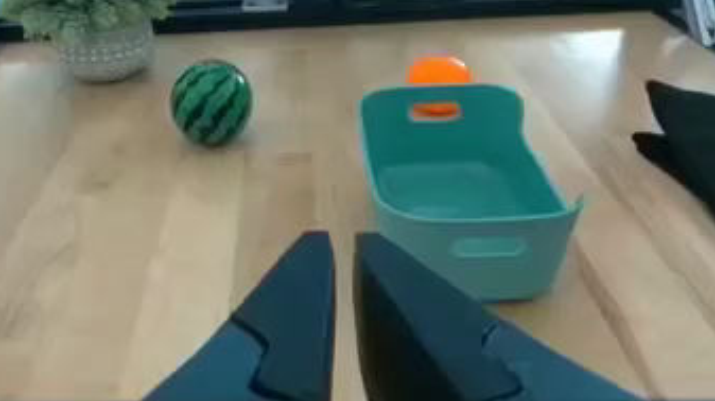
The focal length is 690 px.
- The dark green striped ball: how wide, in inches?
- 2.3 inches
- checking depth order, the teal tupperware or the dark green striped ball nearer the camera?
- the teal tupperware
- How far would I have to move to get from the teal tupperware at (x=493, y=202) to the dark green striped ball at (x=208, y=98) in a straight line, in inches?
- 8.1 inches
